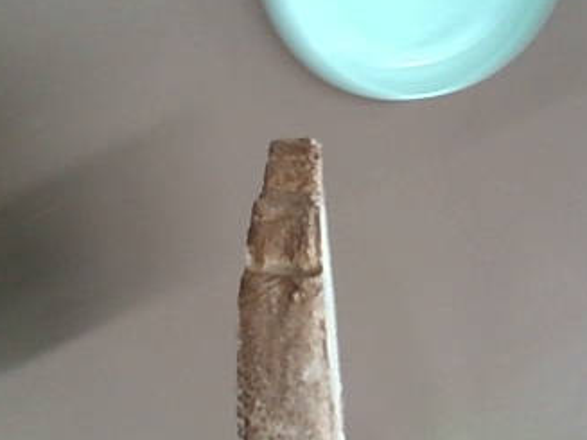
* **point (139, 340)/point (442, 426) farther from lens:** point (442, 426)
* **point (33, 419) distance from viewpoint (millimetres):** 558
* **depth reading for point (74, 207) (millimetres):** 489
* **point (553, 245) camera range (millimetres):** 587
